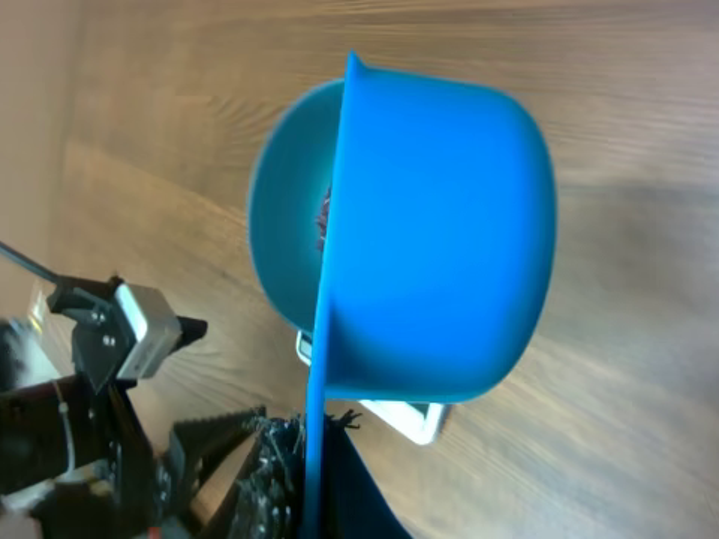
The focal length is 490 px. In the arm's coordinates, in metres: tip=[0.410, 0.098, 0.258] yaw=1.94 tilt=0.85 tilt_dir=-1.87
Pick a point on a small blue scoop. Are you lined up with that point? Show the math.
Small blue scoop: pixel (438, 247)
Where the gripper would land if lowered straight down: (608, 344)
Error right in the image ≈ 0.018 m (measured parallel to the ground, though from here the point appears left of the landing spot)
Error up in the image ≈ 0.039 m
Image right, in the arm's axes = (cos(yaw), sin(yaw)) = (cos(1.94), sin(1.94)) = (-0.361, 0.933)
Image up, in the arm's axes = (-sin(yaw), cos(yaw)) = (-0.933, -0.361)
Move = error right · image right + error up · image up = 0.018 · (-0.361, 0.933) + 0.039 · (-0.933, -0.361) = (-0.043, 0.003) m
New position = tip + move = (0.410, 0.098) + (-0.043, 0.003) = (0.367, 0.101) m
Length of the move = √((-0.043)² + 0.003²) = 0.043 m
Lined up (within 0.02 m)? 0.043 ≥ 0.02, so no
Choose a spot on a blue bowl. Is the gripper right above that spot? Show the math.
Blue bowl: pixel (292, 177)
Where the gripper would land if lowered straight down: (608, 344)
Error right in the image ≈ -0.201 m
Error up in the image ≈ 0.122 m
Image right, in the arm's axes = (cos(yaw), sin(yaw)) = (cos(1.94), sin(1.94)) = (-0.361, 0.933)
Image up, in the arm's axes = (-sin(yaw), cos(yaw)) = (-0.933, -0.361)
Move = error right · image right + error up · image up = -0.201 · (-0.361, 0.933) + 0.122 · (-0.933, -0.361) = (-0.041, -0.232) m
New position = tip + move = (0.410, 0.098) + (-0.041, -0.232) = (0.369, -0.134) m
Length of the move = √((-0.041)² + (-0.232)²) = 0.236 m
Lined up (within 0.02 m)? 0.236 ≥ 0.02, so no
